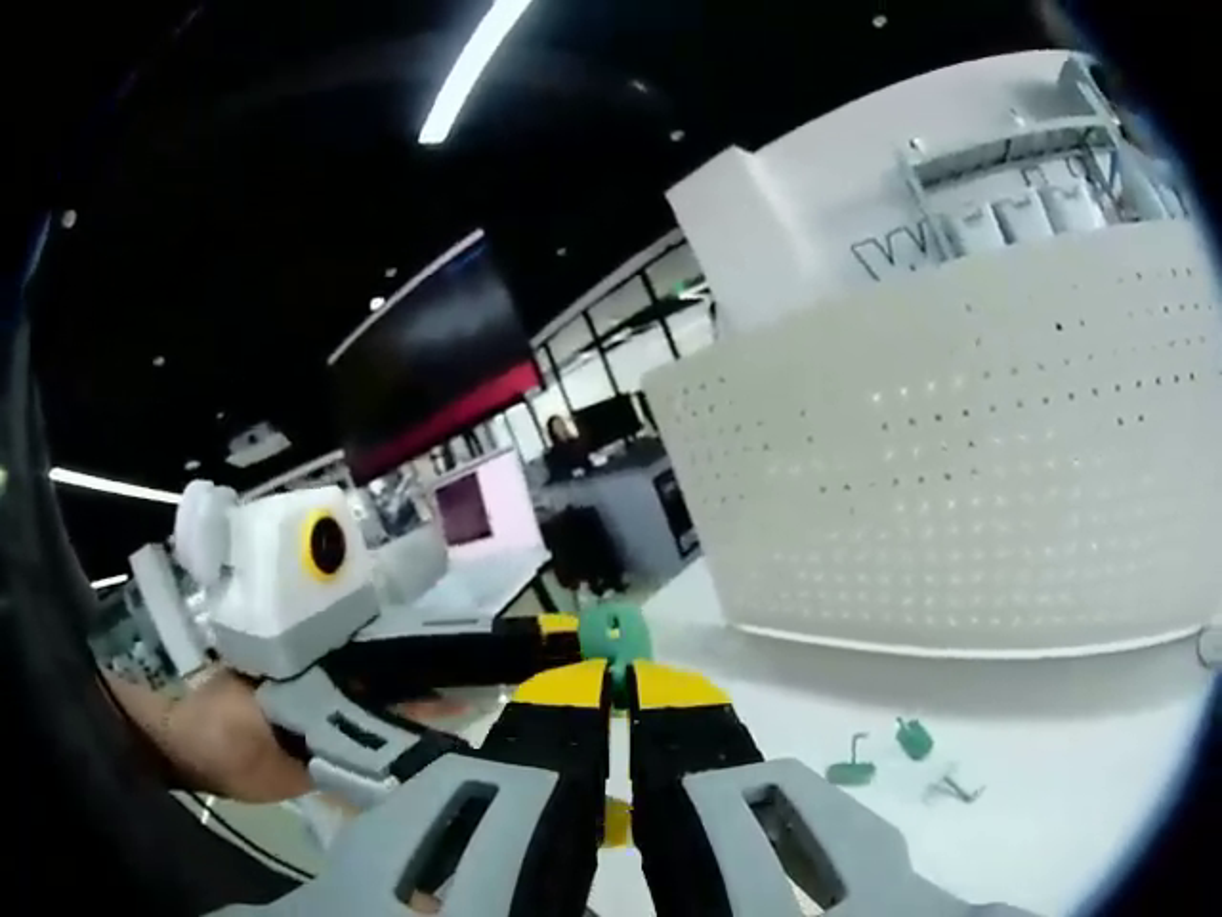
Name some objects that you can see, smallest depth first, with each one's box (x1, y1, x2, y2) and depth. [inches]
1. large black television: [328, 233, 540, 483], 27.2 in
2. black computer monitor: [575, 394, 643, 451], 123.1 in

